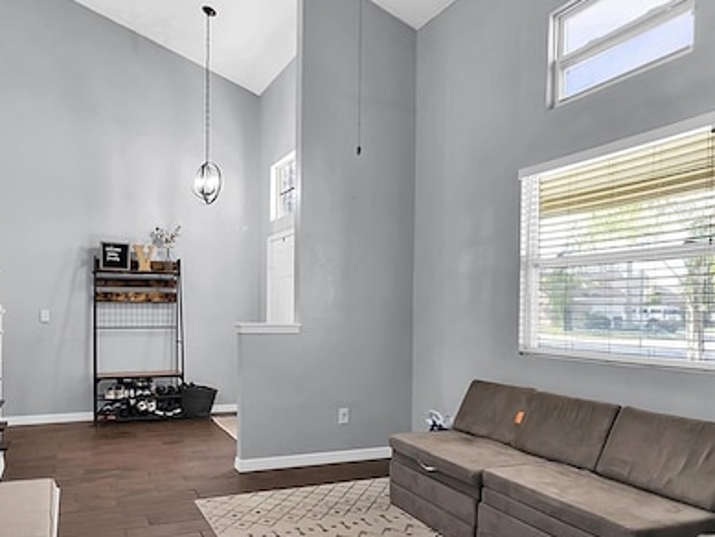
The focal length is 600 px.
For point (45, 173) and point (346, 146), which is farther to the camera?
point (45, 173)

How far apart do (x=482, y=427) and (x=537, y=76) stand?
7.43 feet

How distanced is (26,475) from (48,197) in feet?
10.5

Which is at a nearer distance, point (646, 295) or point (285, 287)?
point (646, 295)

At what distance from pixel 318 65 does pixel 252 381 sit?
2.57 meters

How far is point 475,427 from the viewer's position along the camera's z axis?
3.90 metres

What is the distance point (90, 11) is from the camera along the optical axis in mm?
6441

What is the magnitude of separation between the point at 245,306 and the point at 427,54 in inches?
143

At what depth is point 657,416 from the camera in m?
2.98

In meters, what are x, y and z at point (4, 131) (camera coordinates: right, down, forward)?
(-3.65, -1.42, 5.96)

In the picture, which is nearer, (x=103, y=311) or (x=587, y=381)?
(x=587, y=381)

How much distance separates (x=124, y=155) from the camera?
6.58 m

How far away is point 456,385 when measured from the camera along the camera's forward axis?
4.59 metres

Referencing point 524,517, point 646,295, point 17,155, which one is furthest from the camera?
point 17,155

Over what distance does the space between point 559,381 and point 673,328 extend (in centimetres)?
76

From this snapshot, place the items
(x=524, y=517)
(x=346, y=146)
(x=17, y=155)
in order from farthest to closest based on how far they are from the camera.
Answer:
(x=17, y=155) > (x=346, y=146) > (x=524, y=517)

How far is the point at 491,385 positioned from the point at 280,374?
161 cm

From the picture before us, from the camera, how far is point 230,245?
23.7ft

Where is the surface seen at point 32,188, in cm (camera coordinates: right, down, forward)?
(-345, -85, 608)

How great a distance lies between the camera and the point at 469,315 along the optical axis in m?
4.49

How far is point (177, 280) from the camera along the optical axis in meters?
6.74

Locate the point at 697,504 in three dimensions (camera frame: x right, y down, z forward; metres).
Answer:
(1.39, 0.98, 2.54)

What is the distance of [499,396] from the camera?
3900mm
